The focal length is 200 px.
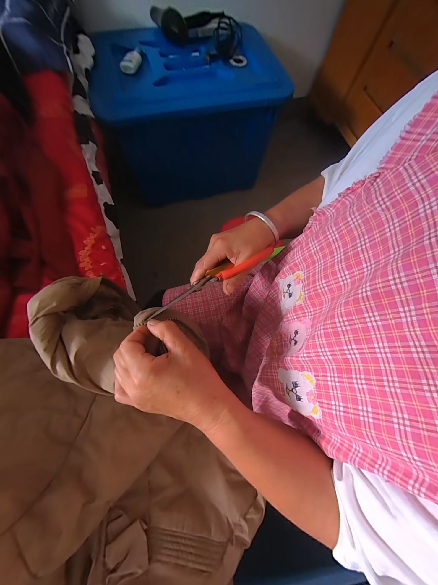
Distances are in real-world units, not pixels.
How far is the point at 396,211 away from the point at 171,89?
3.007ft

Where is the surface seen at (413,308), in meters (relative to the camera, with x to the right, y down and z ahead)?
(0.146, 0.012, 0.151)

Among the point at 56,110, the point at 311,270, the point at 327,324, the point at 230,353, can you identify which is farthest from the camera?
the point at 56,110

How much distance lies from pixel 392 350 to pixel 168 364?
18.9 centimetres

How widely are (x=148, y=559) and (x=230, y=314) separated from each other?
36.5 cm

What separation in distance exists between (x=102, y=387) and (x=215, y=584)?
30.6cm

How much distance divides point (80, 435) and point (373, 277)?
388mm

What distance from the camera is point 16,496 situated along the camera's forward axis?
0.674 ft

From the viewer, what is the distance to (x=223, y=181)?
45.56 inches

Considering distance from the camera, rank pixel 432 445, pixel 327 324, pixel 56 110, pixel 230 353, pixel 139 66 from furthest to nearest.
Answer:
pixel 139 66, pixel 56 110, pixel 230 353, pixel 327 324, pixel 432 445

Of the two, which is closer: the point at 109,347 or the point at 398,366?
the point at 398,366

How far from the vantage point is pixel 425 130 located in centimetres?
16.3

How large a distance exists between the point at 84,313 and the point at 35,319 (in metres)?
0.076

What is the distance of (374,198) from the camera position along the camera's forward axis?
0.188 m

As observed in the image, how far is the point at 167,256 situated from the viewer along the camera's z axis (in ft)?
3.631

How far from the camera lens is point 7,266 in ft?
1.281

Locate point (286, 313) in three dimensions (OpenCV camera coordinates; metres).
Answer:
(0.090, 0.027, 0.268)

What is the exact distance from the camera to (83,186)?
49.0cm

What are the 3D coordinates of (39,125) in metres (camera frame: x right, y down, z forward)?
(-0.461, -0.430, 0.517)

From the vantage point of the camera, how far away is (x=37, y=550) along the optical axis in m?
0.196

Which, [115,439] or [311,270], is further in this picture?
[115,439]

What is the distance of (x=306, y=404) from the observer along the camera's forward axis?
8.55 inches

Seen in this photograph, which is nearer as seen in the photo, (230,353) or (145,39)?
(230,353)
